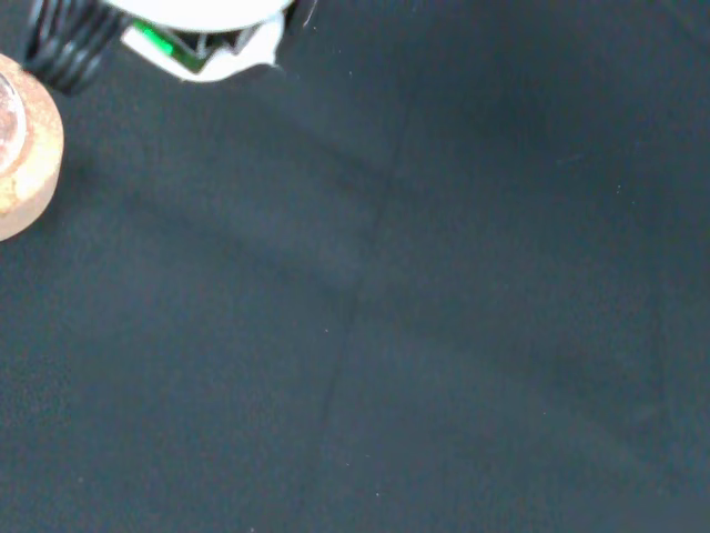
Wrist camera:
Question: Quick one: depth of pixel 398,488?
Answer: approx. 327 mm

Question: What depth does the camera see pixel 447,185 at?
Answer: approx. 411 mm

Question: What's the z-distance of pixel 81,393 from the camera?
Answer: approx. 273 mm

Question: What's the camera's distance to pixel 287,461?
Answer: approx. 305 mm

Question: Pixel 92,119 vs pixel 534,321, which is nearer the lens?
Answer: pixel 92,119

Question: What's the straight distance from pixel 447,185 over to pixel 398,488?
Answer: approx. 181 mm

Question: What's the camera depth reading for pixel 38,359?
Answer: approx. 270 mm

